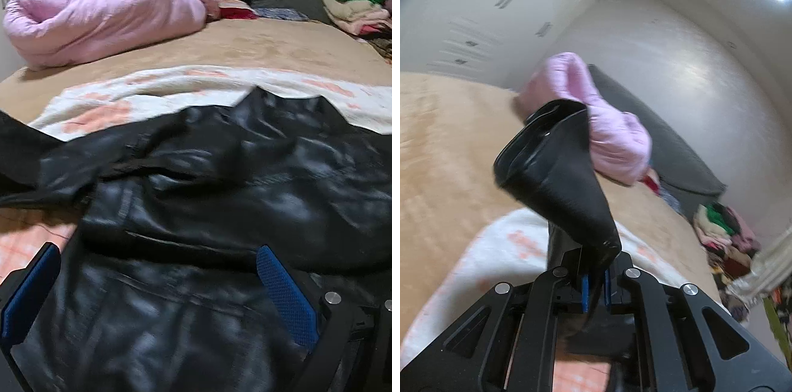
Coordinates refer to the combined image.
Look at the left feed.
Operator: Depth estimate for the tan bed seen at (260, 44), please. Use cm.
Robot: 74.4
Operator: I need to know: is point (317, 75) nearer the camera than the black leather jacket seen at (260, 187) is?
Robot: No.
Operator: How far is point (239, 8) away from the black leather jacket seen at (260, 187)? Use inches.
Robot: 62.4
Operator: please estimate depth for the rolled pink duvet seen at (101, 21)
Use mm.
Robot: 676
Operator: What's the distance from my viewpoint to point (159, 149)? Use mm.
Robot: 311
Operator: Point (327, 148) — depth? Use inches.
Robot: 10.5
